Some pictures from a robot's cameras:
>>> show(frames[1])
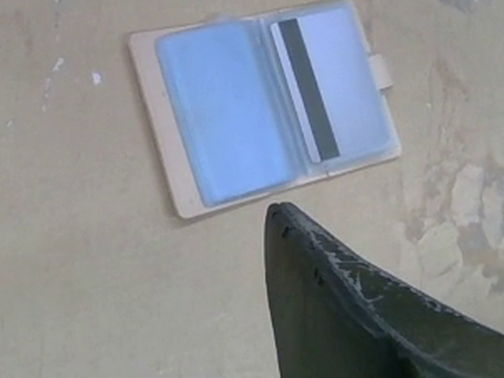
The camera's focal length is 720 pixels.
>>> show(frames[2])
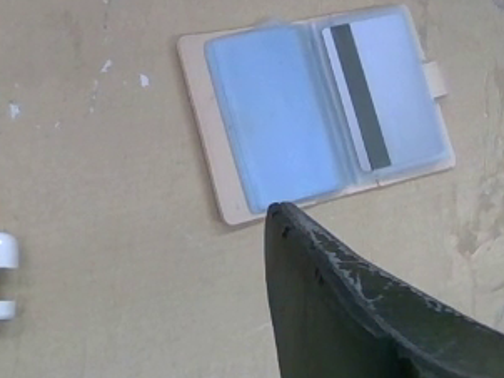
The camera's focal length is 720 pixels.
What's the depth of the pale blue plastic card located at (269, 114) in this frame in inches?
Roughly 15.5 inches from the viewpoint.
